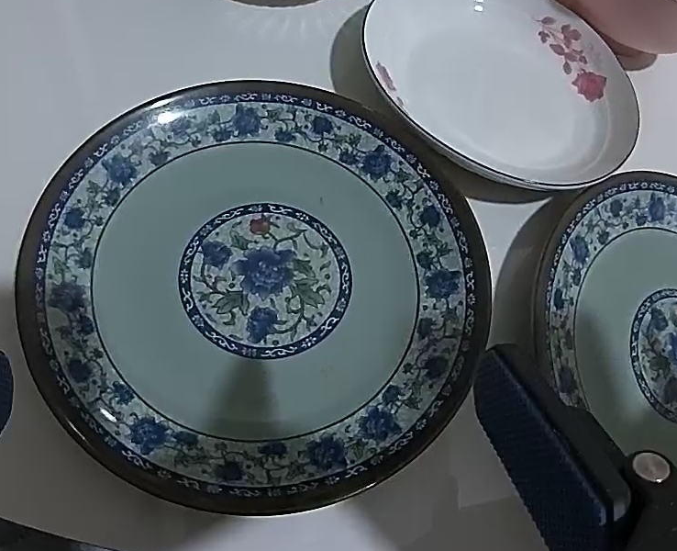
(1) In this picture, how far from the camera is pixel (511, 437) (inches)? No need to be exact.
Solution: 4 in.
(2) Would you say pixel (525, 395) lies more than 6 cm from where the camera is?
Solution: Yes.
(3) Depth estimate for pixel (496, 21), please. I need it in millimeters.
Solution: 337 mm.
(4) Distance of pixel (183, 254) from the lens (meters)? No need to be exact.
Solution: 0.24 m.
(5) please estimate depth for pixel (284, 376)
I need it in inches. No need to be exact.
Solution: 9 in.
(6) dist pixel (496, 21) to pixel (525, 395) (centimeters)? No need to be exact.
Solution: 31 cm.
